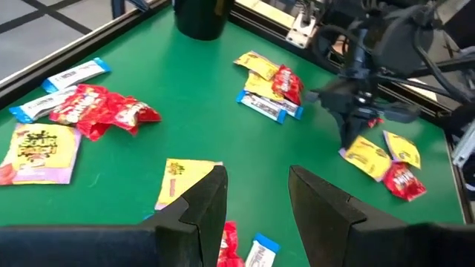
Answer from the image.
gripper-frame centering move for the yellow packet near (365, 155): 9 inches right, 5 inches down.
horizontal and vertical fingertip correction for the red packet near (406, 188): 11 inches right, 7 inches down.
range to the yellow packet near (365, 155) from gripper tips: 16 inches.
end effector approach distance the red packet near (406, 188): 11 inches.
